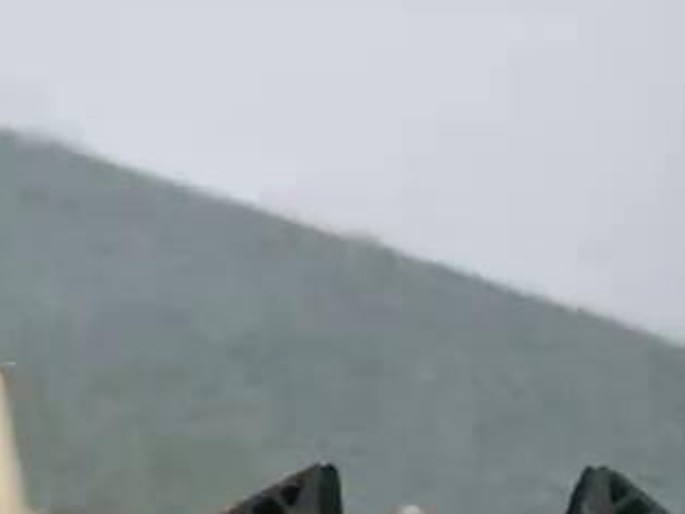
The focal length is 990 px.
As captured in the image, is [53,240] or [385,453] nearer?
[385,453]

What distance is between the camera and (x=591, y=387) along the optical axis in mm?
474

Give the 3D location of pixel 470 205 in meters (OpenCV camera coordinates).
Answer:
(0.073, -0.029, 0.559)

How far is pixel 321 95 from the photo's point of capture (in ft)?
1.825

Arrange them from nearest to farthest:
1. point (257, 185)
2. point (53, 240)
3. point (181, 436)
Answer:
point (181, 436) < point (53, 240) < point (257, 185)

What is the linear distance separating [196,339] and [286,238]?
0.288 ft

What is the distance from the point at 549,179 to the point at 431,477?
0.633 feet

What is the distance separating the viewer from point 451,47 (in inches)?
20.19

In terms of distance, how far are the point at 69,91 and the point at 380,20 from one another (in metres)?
0.207

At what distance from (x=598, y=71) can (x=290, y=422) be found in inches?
9.10

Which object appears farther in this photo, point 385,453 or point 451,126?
point 451,126

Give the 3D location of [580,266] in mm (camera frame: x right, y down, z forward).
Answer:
(134, 5, 547)

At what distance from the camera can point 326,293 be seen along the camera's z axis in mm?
501

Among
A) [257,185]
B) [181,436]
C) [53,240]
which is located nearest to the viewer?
[181,436]

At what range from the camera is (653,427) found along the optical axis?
1.502 feet

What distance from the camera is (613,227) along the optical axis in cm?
53.4

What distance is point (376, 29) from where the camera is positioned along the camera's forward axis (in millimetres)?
523

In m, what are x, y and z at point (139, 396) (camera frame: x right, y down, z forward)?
(-0.088, 0.061, 0.440)

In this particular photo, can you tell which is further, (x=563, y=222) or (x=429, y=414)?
(x=563, y=222)

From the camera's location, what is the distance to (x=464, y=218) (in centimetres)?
56.4

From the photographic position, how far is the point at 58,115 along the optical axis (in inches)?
24.63

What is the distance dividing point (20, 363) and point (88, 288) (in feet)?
0.174

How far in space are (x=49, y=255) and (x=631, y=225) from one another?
30.1 centimetres
